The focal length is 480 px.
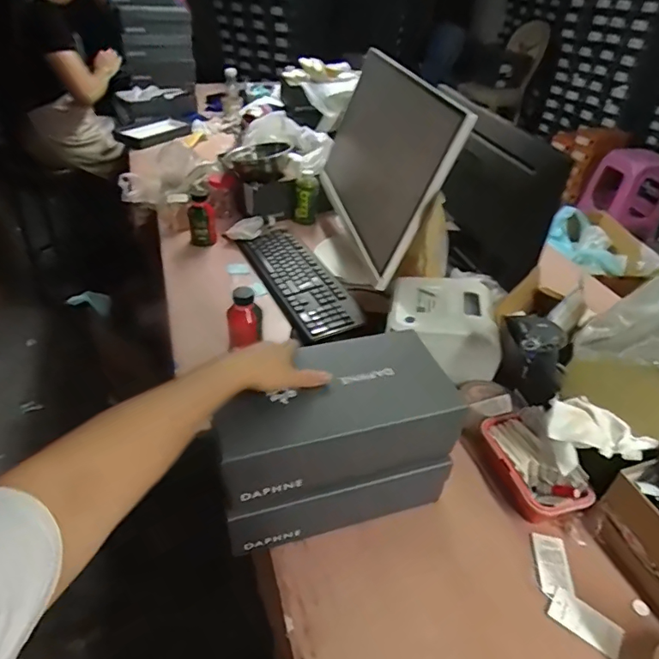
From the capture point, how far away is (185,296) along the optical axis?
1198mm

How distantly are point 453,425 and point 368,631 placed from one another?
260 mm

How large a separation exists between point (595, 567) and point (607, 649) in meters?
0.102

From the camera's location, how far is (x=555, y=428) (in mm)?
632

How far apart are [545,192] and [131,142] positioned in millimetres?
1556

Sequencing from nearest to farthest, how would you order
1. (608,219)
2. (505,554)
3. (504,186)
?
(505,554)
(504,186)
(608,219)

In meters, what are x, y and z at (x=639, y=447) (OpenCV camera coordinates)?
(0.415, 0.158, 0.642)

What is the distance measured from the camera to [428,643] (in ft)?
1.812

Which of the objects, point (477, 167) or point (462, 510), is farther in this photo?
point (477, 167)

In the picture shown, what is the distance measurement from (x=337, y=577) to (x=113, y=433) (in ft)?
1.193

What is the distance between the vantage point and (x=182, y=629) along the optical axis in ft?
3.840

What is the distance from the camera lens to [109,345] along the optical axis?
5.738 ft

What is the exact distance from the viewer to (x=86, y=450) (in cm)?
37.4

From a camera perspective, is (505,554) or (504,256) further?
(504,256)

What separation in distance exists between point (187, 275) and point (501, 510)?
891 millimetres

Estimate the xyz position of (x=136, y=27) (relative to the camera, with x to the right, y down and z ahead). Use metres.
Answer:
(-0.817, -1.274, 2.028)

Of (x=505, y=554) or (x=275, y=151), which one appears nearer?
(x=505, y=554)

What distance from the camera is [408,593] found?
1.941ft

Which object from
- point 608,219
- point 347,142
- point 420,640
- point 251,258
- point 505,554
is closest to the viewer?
point 420,640

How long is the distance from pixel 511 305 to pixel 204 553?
101.7 cm

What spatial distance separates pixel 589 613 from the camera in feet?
1.914

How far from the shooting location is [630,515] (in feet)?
2.005

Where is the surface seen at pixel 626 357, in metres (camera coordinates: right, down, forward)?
(0.438, 0.041, 0.707)
